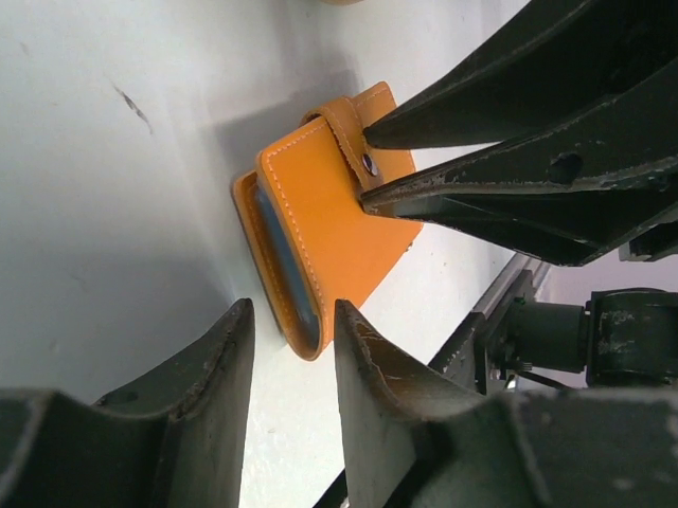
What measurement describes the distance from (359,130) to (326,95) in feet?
0.099

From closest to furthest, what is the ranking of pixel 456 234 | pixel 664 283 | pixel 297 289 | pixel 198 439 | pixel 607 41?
1. pixel 198 439
2. pixel 607 41
3. pixel 297 289
4. pixel 456 234
5. pixel 664 283

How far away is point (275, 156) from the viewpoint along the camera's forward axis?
0.140 meters

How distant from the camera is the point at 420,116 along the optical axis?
0.166m

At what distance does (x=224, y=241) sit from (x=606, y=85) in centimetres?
12.8

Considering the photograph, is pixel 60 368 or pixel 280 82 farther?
pixel 280 82

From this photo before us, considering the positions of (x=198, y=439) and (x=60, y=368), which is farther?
(x=60, y=368)

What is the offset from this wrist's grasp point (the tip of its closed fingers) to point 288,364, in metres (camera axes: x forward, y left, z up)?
(0.030, 0.005, -0.025)

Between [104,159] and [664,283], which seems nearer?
[104,159]

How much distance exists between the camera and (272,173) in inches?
5.47

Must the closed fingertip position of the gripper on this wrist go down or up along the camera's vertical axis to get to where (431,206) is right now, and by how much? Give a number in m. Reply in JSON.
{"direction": "up", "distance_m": 0.035}

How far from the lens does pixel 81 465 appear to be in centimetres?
3.6

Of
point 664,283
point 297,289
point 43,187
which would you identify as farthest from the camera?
point 664,283

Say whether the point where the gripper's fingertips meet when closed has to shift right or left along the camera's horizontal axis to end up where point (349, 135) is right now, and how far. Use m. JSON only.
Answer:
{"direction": "right", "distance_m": 0.019}

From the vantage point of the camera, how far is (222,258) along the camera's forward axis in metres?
0.147

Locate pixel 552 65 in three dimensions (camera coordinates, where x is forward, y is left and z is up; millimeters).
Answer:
(138, -62, 55)

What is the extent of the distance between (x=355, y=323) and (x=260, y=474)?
0.086 meters

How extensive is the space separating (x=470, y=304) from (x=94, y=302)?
0.319 meters

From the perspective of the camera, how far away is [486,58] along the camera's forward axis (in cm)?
14.3

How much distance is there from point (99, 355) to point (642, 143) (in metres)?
0.133

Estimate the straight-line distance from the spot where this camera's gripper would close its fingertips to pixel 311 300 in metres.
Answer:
0.011

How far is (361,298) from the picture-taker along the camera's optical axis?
179 mm

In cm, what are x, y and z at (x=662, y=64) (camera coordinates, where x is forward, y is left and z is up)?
(12.8, -8.5, 5.0)

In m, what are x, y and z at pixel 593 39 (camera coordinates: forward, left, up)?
(0.129, -0.068, 0.058)

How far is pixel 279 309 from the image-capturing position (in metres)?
0.164

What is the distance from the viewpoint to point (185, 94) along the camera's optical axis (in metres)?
0.132

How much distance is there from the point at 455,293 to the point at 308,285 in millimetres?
214
